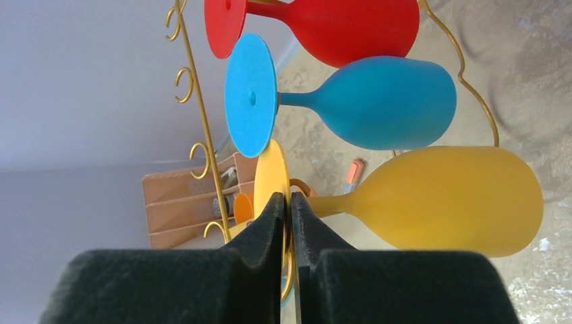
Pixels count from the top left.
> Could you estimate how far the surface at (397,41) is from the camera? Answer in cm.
24.5 centimeters
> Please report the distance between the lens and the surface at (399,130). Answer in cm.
22.5 centimeters
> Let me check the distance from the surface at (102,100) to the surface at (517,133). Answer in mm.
757 millimeters
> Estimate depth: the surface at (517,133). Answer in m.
0.349 meters
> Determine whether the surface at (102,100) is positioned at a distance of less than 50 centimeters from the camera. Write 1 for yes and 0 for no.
0
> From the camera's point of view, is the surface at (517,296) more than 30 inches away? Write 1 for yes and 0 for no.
0
